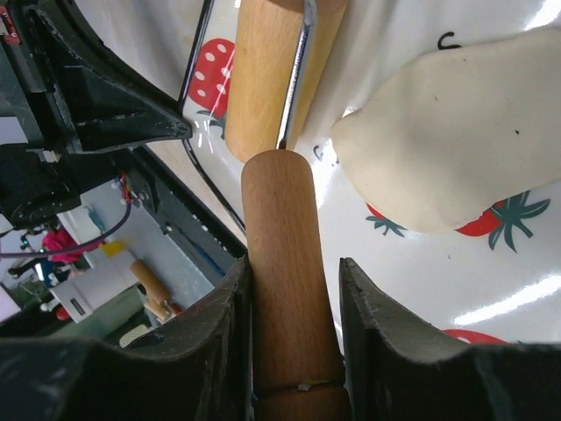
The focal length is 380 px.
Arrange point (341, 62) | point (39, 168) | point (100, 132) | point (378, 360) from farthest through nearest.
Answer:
point (39, 168) > point (100, 132) > point (341, 62) > point (378, 360)

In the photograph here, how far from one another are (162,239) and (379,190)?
47.1cm

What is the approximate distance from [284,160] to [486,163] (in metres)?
0.079

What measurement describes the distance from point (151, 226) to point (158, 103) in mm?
359

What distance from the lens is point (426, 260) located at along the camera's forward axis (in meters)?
0.196

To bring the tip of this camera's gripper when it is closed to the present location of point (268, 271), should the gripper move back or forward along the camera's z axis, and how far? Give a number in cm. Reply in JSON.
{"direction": "back", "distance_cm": 2.7}

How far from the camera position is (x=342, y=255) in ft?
0.836

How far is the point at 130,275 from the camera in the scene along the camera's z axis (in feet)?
2.745

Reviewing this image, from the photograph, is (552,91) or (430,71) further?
(430,71)

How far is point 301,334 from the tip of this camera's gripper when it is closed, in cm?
4.3

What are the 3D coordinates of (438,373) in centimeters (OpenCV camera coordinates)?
(1.9, 1.9, 4.3)

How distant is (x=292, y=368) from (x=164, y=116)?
0.774ft

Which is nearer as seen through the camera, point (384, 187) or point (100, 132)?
point (384, 187)

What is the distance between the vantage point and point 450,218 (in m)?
0.168

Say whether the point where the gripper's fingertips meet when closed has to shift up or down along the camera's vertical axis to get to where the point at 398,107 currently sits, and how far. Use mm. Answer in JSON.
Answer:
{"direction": "up", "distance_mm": 66}

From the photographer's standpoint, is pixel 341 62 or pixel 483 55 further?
pixel 341 62

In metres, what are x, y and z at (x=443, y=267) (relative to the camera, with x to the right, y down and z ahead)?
(0.085, 0.029, 0.189)

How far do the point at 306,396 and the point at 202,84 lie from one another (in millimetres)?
231

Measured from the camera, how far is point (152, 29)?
0.963 feet

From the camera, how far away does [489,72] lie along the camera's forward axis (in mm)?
124

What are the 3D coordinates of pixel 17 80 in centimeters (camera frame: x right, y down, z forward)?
(-15.6, -7.8, 23.9)

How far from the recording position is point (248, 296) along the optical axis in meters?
0.116

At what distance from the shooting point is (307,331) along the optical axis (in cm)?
10.8

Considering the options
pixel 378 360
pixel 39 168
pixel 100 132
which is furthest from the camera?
pixel 39 168

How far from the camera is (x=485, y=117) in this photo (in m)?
0.134

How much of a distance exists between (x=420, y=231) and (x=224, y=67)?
0.156 meters

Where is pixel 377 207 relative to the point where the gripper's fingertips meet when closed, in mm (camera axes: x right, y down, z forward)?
(43, -23, 52)
